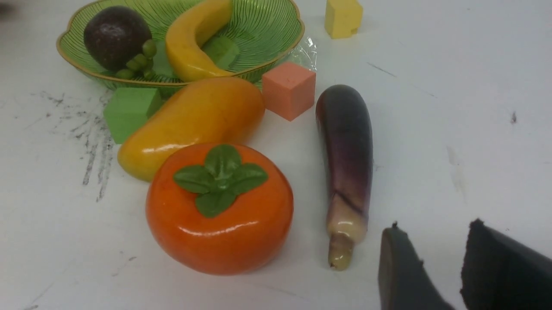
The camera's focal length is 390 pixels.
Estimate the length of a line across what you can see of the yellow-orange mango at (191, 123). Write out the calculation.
True span ≈ 12.0 cm
Endpoints: (118, 153), (261, 95)
Apparent span = √((261 − 118)² + (153 − 95)²) = 154 px
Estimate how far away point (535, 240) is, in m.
0.27
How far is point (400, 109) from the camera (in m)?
0.38
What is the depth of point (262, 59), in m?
0.43
